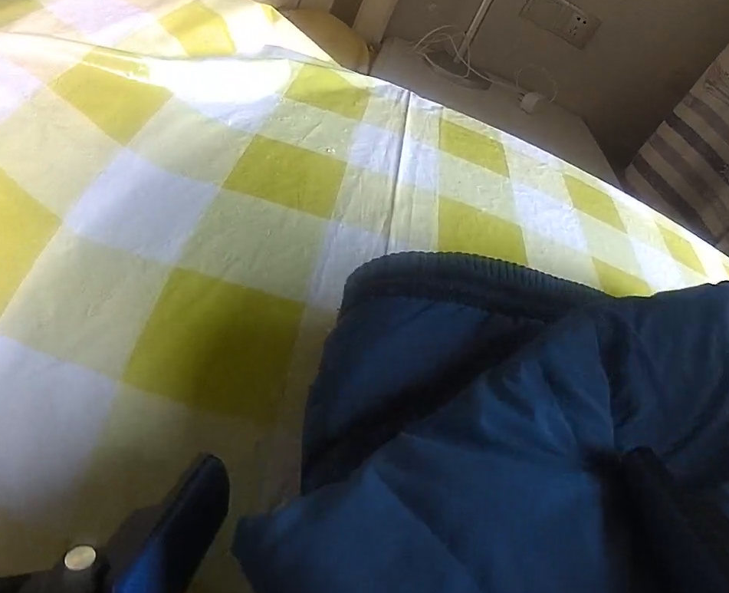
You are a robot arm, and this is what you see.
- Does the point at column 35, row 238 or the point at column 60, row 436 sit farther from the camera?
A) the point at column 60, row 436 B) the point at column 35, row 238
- B
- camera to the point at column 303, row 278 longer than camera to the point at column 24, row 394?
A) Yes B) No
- A
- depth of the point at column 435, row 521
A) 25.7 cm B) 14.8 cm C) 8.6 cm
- C
